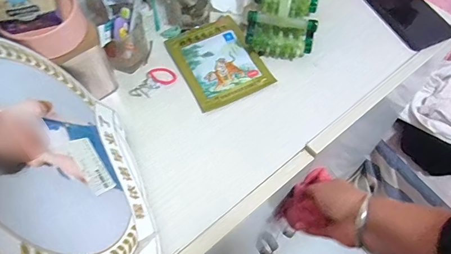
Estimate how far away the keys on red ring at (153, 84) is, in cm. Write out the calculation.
Opposite edges: (130, 95), (172, 70)
Actual span ≈ 6.9 cm
Apparent span = sqrt((172 - 130)^2 + (95 - 70)^2) = 49 px
Focal length ≈ 360 px
Depth = focal length * actual span / apparent span = 360 * 6.9 / 49 = 50.7 cm
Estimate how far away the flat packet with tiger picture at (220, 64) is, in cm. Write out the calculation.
Opposite edges: (199, 26), (240, 98)
Actual span ≈ 12.1 cm
Apparent span = sqrt((240 - 199)^2 + (98 - 26)^2) = 83 px
Depth = focal length * actual span / apparent span = 360 * 12.1 / 83 = 52.5 cm
